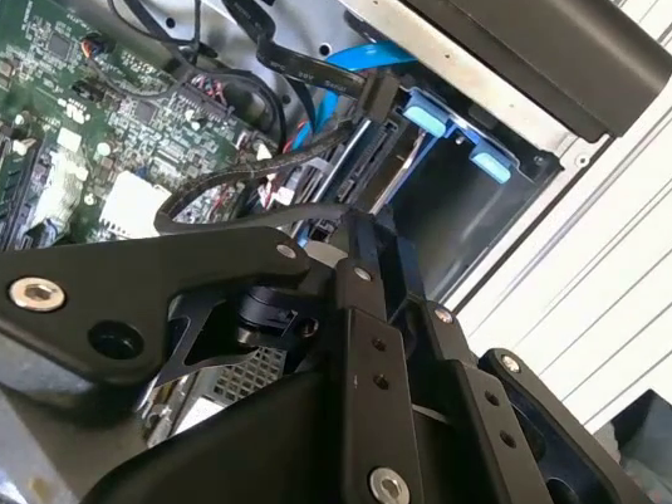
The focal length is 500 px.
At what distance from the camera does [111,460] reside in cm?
6.5

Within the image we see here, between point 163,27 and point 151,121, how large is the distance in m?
0.06

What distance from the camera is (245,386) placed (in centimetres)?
26.2

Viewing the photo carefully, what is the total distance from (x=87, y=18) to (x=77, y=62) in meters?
0.03

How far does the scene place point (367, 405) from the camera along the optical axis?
0.253 feet

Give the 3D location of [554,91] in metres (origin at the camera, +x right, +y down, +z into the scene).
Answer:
(0.073, -0.053, 0.163)

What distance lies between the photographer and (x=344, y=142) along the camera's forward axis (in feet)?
0.71

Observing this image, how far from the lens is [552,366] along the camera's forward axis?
0.42 metres

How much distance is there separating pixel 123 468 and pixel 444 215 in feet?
0.74

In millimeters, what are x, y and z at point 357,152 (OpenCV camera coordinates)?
(9, -40, 202)

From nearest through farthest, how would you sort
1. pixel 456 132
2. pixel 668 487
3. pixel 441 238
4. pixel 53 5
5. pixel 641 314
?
pixel 456 132
pixel 441 238
pixel 53 5
pixel 641 314
pixel 668 487

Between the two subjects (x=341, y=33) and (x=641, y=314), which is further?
(x=641, y=314)

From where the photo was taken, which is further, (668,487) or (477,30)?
(668,487)

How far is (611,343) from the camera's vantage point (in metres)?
0.40

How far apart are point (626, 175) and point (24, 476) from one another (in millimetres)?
375

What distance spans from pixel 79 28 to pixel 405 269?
277 millimetres

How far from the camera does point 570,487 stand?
95mm

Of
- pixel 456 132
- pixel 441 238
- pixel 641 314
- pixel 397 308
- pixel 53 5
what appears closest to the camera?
pixel 397 308

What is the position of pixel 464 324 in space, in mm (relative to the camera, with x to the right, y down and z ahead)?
(106, 60, 407)

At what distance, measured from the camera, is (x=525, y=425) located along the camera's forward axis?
0.346 feet

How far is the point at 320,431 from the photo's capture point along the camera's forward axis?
78mm

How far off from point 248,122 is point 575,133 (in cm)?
21.7
